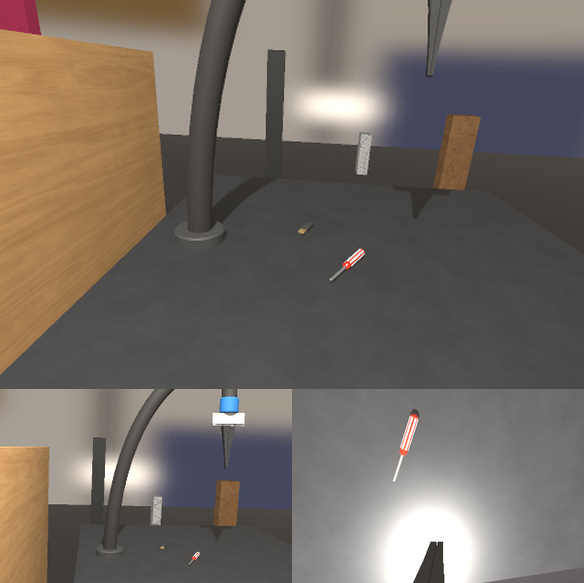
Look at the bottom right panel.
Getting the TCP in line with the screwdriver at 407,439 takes 7.1 cm to the left and 4.0 cm up.
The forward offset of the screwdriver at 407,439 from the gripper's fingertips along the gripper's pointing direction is 28.3 cm.
